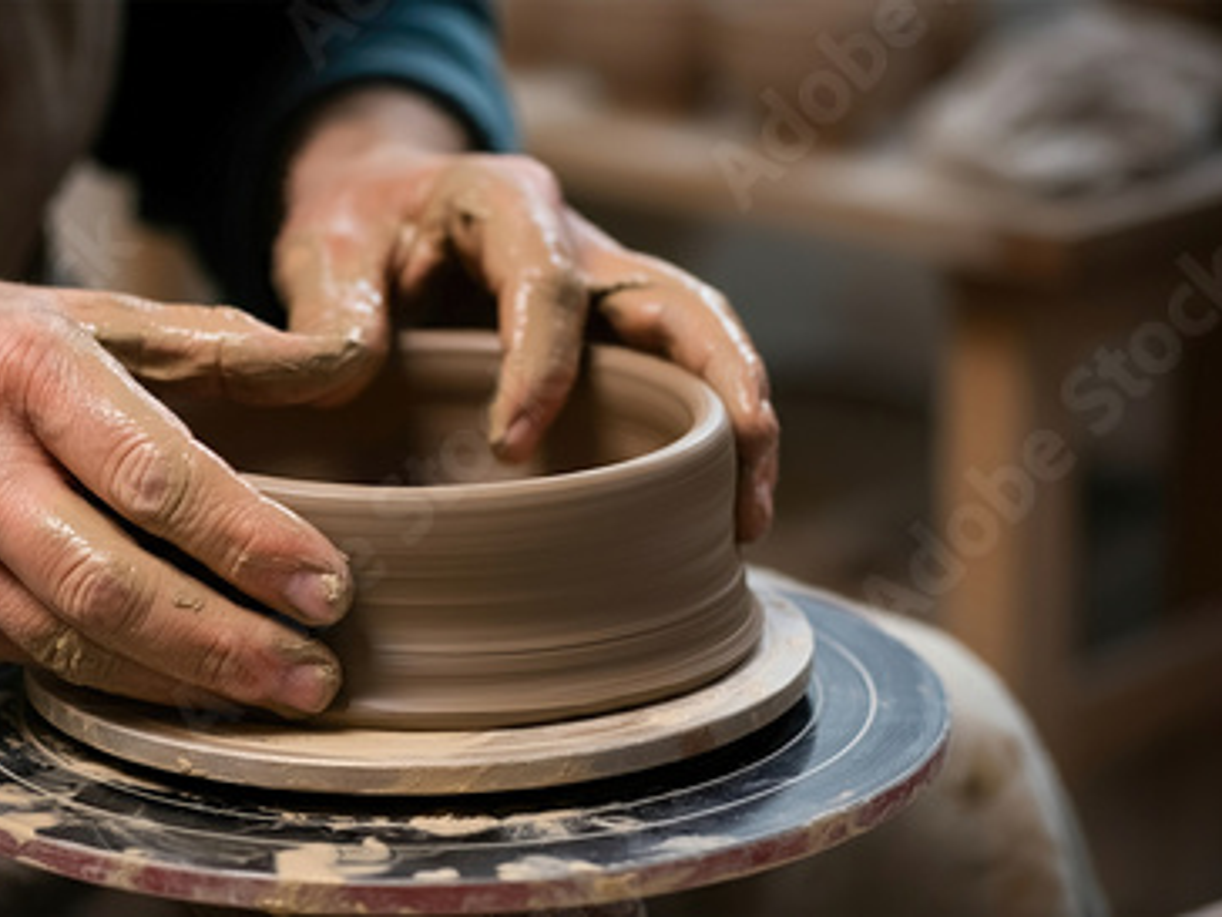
For the point at x=15, y=149 versus the wet clay pot at x=511, y=535, closer to the camera is the wet clay pot at x=511, y=535.
Between the wet clay pot at x=511, y=535 and the pottery wheel at x=428, y=834, the distance is 9.1 centimeters.
Of the point at x=303, y=707 and the point at x=263, y=169, nearest the camera position is the point at x=303, y=707.
The vector from the point at x=619, y=522 to the point at x=15, y=149 has a length of 37.7 centimeters.
The distance from the point at x=303, y=707 to the point at x=263, y=169 is 46.1 centimeters.
